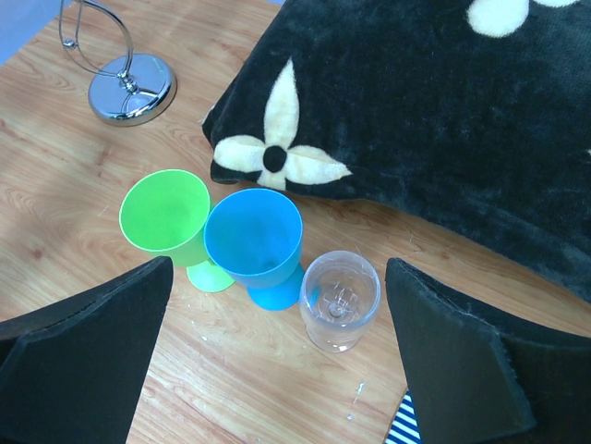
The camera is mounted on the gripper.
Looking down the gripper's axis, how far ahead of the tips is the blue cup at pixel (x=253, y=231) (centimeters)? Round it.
14 cm
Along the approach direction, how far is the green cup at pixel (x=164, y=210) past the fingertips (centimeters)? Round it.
17 cm
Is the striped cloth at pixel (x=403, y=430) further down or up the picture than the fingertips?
Down
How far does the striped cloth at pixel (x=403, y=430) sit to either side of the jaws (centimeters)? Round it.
Right: 12 cm
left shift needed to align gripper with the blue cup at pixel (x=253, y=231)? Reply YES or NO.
YES
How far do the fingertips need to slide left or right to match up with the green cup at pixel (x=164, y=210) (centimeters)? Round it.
Left: 13 cm
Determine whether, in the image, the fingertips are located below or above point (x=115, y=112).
Below
